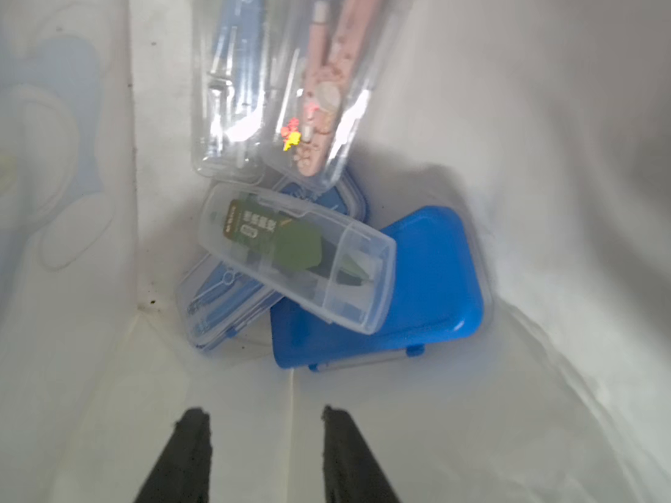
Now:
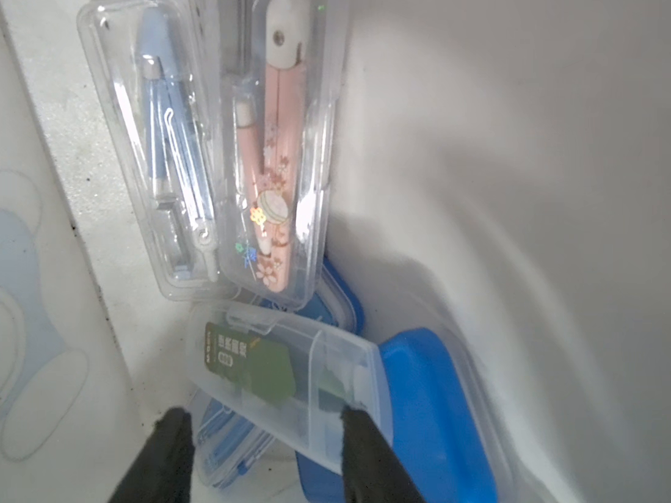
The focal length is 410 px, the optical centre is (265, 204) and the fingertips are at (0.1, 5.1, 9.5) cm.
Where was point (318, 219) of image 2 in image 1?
[359, 118]
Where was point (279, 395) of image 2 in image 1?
[294, 268]
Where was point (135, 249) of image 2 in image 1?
[176, 122]
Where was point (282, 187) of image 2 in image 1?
[339, 80]
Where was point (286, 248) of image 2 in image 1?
[327, 136]
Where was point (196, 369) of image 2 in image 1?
[211, 239]
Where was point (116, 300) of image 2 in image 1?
[146, 165]
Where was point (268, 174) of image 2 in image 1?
[329, 67]
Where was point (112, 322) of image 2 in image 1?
[137, 184]
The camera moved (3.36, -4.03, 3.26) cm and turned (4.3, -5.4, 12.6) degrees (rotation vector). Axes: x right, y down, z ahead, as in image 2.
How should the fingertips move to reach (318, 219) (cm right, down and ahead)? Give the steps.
In image 1: (359, 118)
Lens distortion: small, but non-square pixels can throw off triangulation
Estimated depth ≈ 17.0 cm
Right of the camera = (x − centre x) × depth / focal length = (318 − 265) × 17.0 / 410 = 2.2 cm
Down from the camera = (y − centre y) × depth / focal length = (219 − 204) × 17.0 / 410 = 0.6 cm
Offset = (right, down, depth) − fingertips = (2.2, 0.6, 17.0) − (0.1, 5.1, 9.5) = (2.1, -4.5, 7.5) cm
Between the fingers? no
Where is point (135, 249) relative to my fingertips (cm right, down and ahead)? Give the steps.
In image 1: (176, 122)
Lens distortion: small, but non-square pixels can throw off triangulation
Estimated depth ≈ 20.5 cm
Right of the camera = (x − centre x) × depth / focal length = (135 − 265) × 20.5 / 410 = -6.5 cm
Down from the camera = (y − centre y) × depth / focal length = (249 − 204) × 20.5 / 410 = 2.2 cm
Offset = (right, down, depth) − fingertips = (-6.5, 2.2, 20.5) − (0.1, 5.1, 9.5) = (-6.6, -2.9, 11.0) cm
Between the fingers? no
